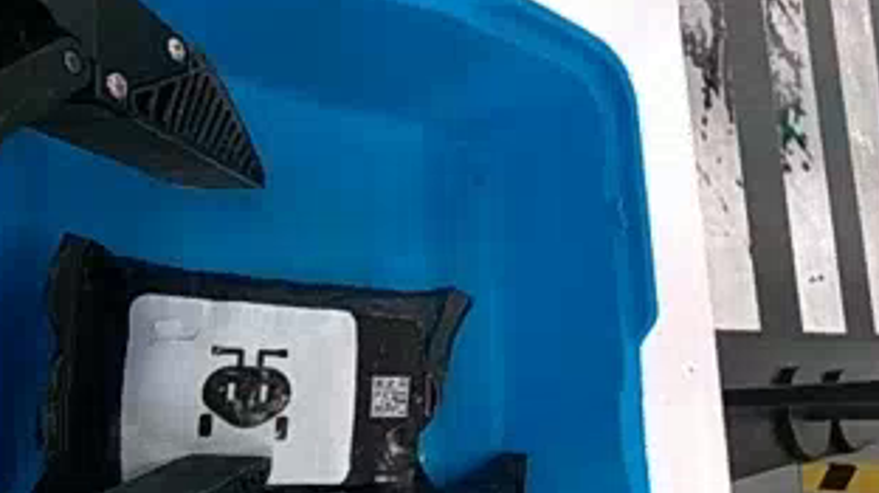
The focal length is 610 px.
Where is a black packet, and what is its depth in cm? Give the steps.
Position in the image: (218, 364)
Opposite edges: (52, 376), (420, 429)
Size in the image = √((420 - 52)² + (429 - 376)²) = 372 px
Real size ≈ 11.3 cm
Depth = focal length × real size / size in the image = 610 × 11.3 / 372 = 18.5 cm
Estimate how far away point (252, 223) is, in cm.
22.6
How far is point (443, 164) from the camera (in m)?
0.282
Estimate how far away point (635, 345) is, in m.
0.250
